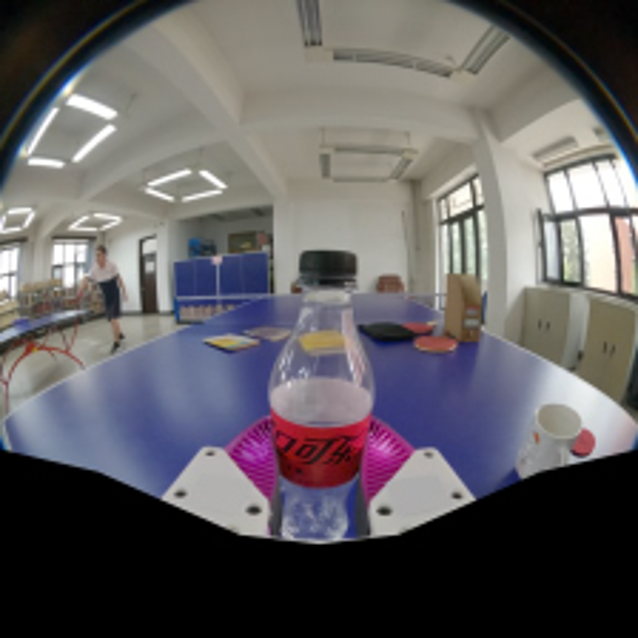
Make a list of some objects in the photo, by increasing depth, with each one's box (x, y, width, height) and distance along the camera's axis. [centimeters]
red table tennis paddle: [413, 336, 46, 17]; 81.6 cm
cardboard file box: [444, 273, 37, 69]; 82.5 cm
yellow booklet: [202, 333, 57, 17]; 94.8 cm
black cloth pouch: [359, 322, 57, 20]; 97.8 cm
red table tennis paddle: [404, 322, 32, 14]; 103.8 cm

